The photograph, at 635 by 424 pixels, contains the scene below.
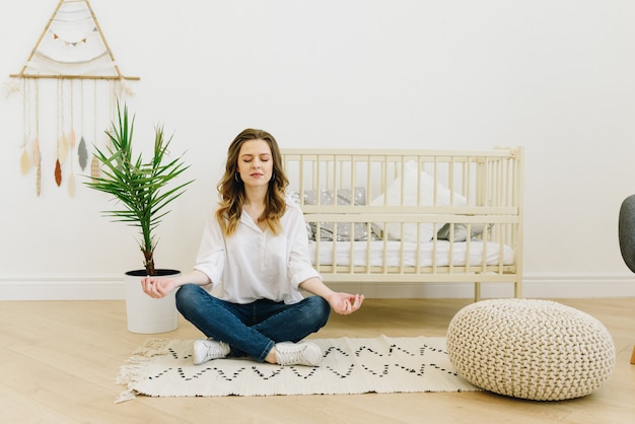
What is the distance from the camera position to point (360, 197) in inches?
111

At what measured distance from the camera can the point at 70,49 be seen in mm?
2861

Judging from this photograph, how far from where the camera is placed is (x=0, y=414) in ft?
4.58

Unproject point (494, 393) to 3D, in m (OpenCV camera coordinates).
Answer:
(0.50, 0.51, 1.59)

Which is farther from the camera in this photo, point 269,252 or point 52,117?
point 52,117

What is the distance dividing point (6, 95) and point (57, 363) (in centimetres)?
167

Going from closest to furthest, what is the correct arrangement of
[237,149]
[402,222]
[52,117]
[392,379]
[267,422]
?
1. [267,422]
2. [392,379]
3. [237,149]
4. [402,222]
5. [52,117]

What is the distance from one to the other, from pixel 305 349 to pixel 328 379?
144 mm

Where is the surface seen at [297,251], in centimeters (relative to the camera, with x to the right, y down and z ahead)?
(-7, 14, 197)

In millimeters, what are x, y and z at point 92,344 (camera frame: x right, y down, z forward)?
(-826, 487, 2062)

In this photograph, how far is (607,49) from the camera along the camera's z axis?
3055 mm

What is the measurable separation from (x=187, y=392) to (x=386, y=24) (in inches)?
85.8

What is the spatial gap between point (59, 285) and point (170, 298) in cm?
93

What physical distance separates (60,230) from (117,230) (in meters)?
0.29

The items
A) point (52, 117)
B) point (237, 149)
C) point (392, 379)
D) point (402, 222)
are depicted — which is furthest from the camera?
point (52, 117)

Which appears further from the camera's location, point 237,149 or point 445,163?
point 445,163

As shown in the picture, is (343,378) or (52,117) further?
(52,117)

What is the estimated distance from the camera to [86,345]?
204cm

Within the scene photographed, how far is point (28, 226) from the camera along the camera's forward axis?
2.89 meters

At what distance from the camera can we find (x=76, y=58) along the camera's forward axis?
287 cm

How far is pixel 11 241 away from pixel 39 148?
503 millimetres

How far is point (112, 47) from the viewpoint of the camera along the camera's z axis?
9.46 feet

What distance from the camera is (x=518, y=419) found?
4.62 feet
